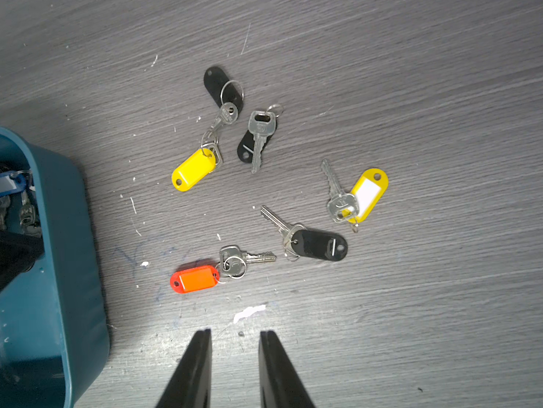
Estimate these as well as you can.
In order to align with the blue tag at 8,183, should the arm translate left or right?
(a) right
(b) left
(b) left

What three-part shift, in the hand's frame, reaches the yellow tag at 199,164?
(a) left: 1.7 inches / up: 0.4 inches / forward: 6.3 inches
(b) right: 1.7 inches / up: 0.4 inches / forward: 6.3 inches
(a) left: 1.7 inches / up: 0.4 inches / forward: 6.3 inches

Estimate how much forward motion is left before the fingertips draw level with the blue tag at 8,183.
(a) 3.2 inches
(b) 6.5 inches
(b) 6.5 inches

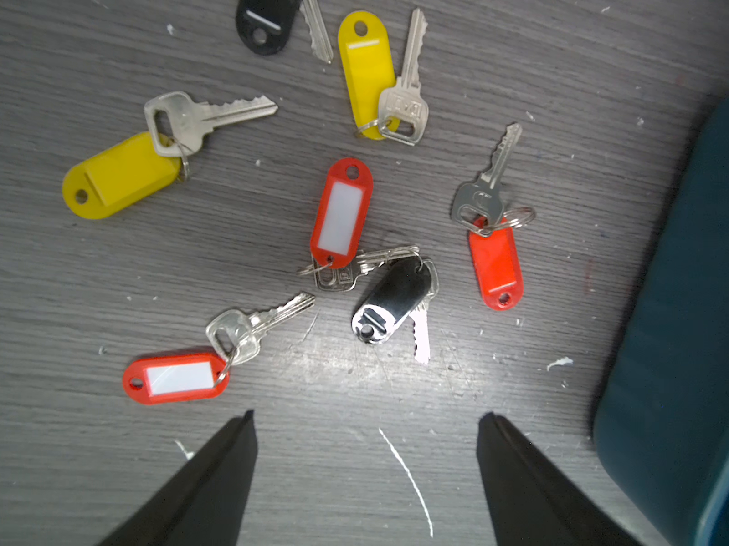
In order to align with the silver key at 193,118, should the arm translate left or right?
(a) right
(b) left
(b) left

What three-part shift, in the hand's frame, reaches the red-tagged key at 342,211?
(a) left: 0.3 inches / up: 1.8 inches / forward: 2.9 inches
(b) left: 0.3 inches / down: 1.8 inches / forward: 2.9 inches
(a) left: 0.3 inches / up: 1.8 inches / forward: 2.9 inches

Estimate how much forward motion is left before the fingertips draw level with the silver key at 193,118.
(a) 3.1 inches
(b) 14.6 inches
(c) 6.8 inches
(a) 3.1 inches

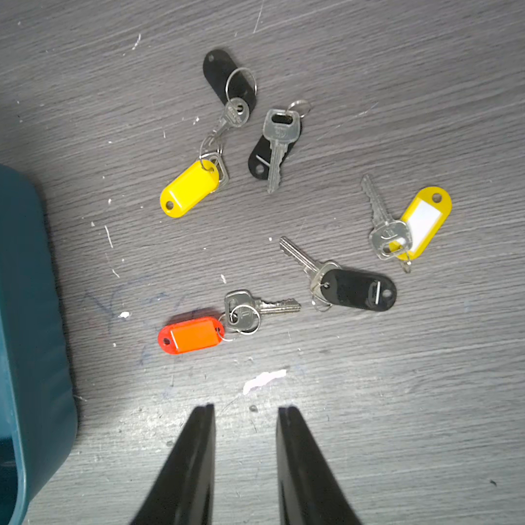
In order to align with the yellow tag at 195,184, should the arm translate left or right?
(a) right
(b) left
(b) left

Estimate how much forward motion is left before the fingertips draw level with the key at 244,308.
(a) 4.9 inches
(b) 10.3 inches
(a) 4.9 inches

